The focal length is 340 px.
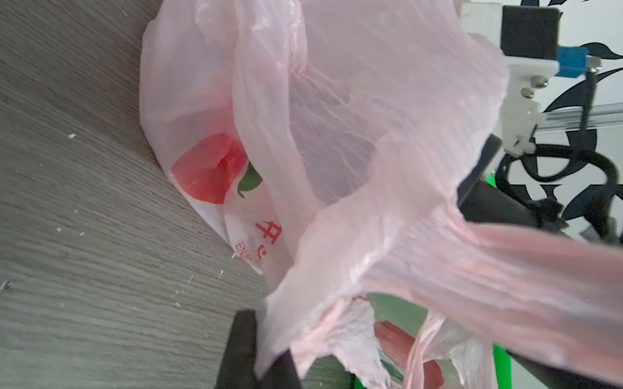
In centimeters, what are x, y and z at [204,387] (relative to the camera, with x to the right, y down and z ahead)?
(-6.9, 11.1, 22.7)

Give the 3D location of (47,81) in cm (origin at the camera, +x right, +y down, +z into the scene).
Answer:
(-12.5, -4.9, 13.9)

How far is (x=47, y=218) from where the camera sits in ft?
0.473

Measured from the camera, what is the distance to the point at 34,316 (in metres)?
0.143

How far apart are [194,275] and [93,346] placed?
0.215 feet

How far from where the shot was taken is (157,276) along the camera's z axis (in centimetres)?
19.5

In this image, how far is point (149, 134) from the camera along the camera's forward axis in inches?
7.13

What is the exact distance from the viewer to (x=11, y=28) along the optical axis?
0.410 ft

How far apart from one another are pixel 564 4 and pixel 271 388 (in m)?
0.811

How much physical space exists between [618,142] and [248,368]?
3.402ft

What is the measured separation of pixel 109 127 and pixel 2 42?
0.191 feet

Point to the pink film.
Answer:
(362, 65)

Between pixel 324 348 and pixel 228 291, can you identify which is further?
pixel 228 291

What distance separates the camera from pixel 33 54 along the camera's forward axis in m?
0.133

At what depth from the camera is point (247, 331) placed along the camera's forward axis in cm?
8.7

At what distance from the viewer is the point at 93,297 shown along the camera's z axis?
16.5 centimetres

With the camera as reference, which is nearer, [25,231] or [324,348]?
[324,348]

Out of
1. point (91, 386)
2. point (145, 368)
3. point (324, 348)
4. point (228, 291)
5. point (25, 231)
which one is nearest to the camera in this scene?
point (324, 348)
